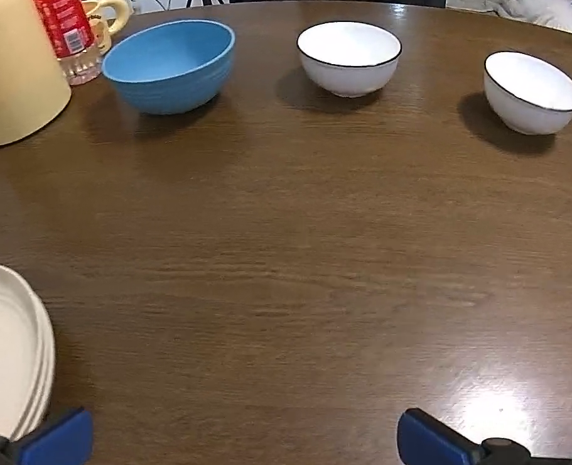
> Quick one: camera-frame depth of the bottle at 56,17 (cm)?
It's 51.0 centimeters away.
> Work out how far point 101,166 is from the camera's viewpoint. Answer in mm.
Point 101,166 sits about 470 millimeters away.
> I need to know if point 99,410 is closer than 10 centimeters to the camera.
No
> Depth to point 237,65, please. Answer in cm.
That's 58.5 centimeters.
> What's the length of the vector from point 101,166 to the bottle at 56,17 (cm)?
Around 23.9 centimeters, point to point.
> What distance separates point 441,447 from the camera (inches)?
3.9 inches.
